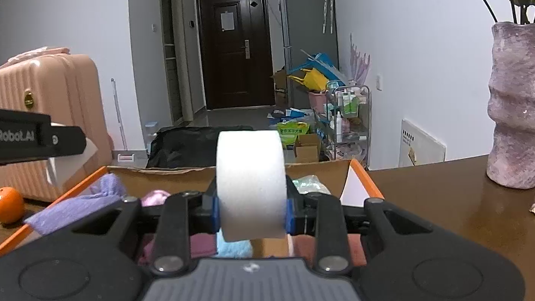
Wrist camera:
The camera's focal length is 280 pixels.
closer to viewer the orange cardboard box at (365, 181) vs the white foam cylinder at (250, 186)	white foam cylinder
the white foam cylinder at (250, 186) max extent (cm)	4.8
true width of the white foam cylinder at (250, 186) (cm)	2.8
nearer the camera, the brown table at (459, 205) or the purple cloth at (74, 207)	purple cloth
